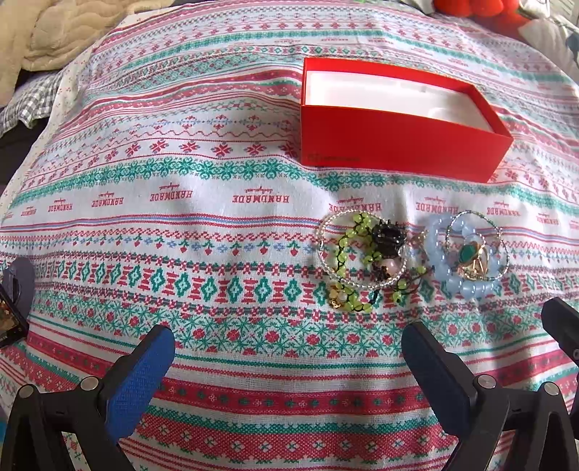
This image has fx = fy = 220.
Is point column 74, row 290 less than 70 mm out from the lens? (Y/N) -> N
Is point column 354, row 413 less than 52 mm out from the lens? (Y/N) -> N
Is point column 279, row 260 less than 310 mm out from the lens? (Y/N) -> Y
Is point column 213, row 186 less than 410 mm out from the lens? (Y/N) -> Y
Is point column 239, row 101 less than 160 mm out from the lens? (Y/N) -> N
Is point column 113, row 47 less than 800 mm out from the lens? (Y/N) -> Y
